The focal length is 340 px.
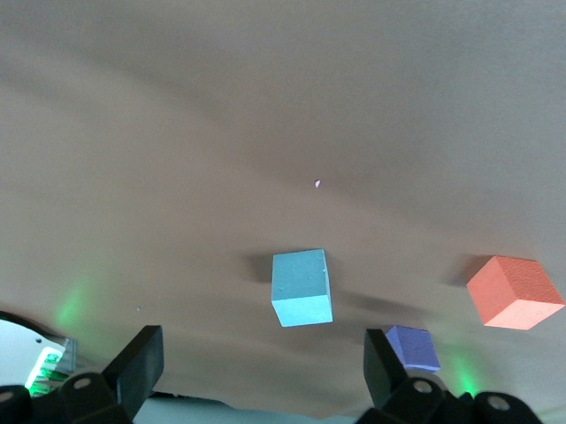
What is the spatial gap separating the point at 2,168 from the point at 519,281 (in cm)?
53.6

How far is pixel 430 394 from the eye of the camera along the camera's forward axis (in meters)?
0.100

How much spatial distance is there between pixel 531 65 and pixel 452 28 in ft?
0.232

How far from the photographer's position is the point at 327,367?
2.071ft

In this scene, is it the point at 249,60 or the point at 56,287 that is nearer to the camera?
the point at 249,60

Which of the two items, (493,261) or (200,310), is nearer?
(493,261)

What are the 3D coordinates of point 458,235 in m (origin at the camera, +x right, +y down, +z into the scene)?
(0.190, 0.022, 0.375)

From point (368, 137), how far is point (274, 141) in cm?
7.9

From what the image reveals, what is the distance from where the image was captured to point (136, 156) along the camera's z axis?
30.1cm

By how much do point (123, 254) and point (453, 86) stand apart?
1.229ft

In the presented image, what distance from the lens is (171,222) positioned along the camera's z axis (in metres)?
0.360

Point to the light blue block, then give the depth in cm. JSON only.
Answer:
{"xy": [302, 287], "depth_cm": 36.0}

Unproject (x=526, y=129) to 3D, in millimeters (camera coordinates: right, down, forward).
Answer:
(201, -72, 283)

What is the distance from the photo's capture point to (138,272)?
0.422 meters

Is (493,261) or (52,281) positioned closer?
(493,261)

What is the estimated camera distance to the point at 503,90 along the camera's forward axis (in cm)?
25.9

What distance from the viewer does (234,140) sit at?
0.953ft

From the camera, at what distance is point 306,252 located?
0.391m
